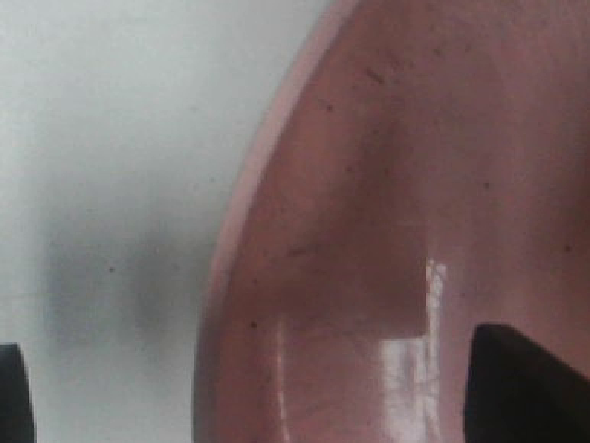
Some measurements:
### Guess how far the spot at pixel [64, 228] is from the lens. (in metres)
0.141 metres

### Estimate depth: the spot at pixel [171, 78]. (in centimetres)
13.7 centimetres

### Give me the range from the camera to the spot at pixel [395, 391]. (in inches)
5.9 inches

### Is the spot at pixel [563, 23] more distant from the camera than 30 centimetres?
no

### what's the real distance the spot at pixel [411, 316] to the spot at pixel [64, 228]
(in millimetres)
67 millimetres

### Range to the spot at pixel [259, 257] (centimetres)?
13.9 centimetres

